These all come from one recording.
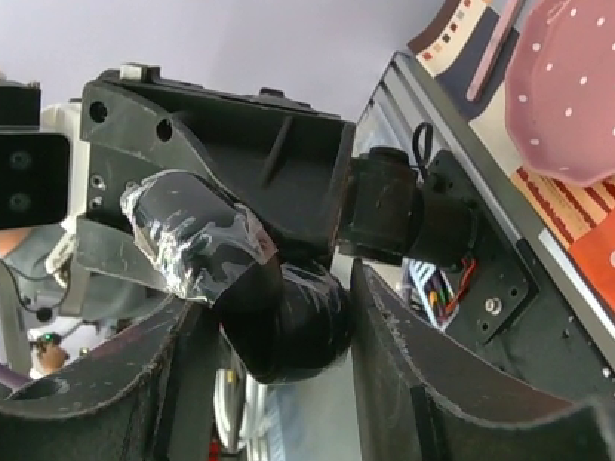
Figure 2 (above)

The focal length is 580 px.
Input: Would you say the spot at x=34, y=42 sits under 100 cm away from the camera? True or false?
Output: True.
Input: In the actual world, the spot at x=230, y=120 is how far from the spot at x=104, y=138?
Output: distance from the spot at x=230, y=120 to the spot at x=104, y=138 is roughly 4.6 cm
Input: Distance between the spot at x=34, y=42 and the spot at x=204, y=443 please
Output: The spot at x=34, y=42 and the spot at x=204, y=443 sit about 66.7 cm from each other.
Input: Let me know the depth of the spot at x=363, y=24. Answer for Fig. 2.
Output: From where the picture was taken, the spot at x=363, y=24 is about 68.7 cm away.
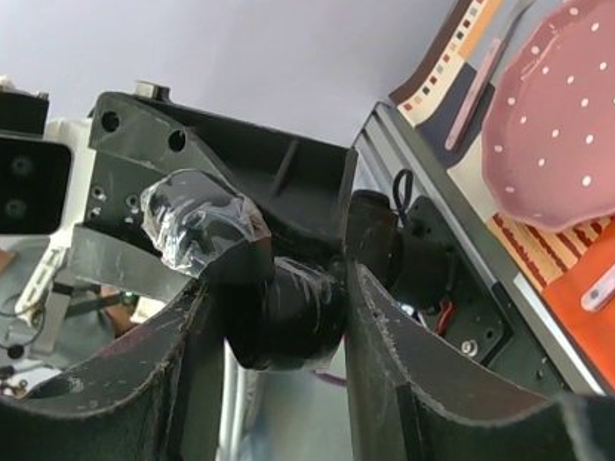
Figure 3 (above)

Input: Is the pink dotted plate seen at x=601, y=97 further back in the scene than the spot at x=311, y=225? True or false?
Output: True.
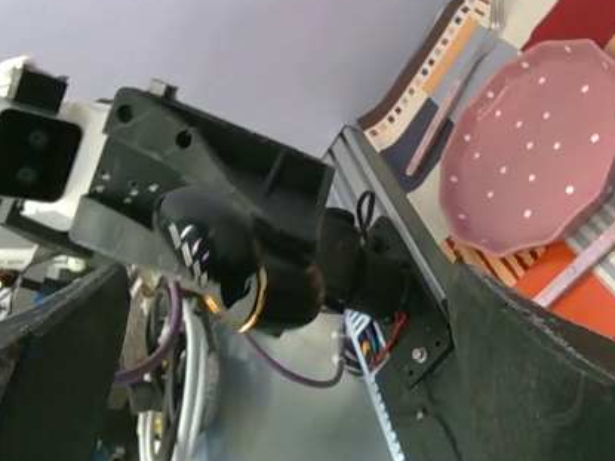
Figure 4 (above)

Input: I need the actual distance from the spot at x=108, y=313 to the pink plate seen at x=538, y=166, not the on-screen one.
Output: From the spot at x=108, y=313 to the pink plate seen at x=538, y=166 it is 43.4 cm.
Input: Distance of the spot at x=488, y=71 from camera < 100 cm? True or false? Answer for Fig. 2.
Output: True.
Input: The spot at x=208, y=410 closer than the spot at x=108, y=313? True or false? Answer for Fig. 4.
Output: False.
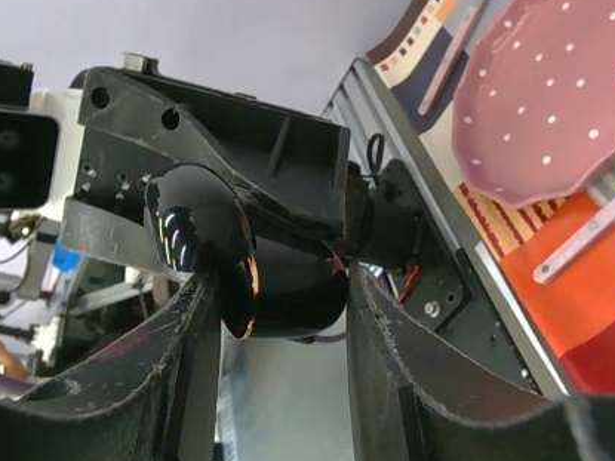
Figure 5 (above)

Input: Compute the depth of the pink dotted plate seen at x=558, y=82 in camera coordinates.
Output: From where the picture was taken, the pink dotted plate seen at x=558, y=82 is about 44.1 cm away.
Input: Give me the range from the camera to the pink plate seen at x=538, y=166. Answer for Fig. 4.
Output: Looking through the camera, the pink plate seen at x=538, y=166 is about 48.6 cm away.
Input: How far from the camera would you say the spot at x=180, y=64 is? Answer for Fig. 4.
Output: From where the picture was taken, the spot at x=180, y=64 is about 72.1 cm away.
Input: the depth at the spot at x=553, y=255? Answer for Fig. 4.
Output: The image puts the spot at x=553, y=255 at a depth of 45.5 cm.
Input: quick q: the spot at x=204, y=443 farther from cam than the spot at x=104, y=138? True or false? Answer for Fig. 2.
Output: False.
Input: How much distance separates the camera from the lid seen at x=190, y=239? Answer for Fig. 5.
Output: From the lens, the lid seen at x=190, y=239 is about 13.7 cm away.
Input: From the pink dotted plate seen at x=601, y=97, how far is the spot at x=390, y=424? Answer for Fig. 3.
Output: The estimated distance from the spot at x=390, y=424 to the pink dotted plate seen at x=601, y=97 is 41.7 cm.
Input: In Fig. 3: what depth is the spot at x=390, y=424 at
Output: The range from the camera to the spot at x=390, y=424 is 7.5 cm.
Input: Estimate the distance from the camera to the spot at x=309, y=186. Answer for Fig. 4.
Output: The camera sees the spot at x=309, y=186 at a depth of 24.7 cm.
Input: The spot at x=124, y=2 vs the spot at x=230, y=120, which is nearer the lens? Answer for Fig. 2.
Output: Out of the spot at x=124, y=2 and the spot at x=230, y=120, closest to the camera is the spot at x=230, y=120.
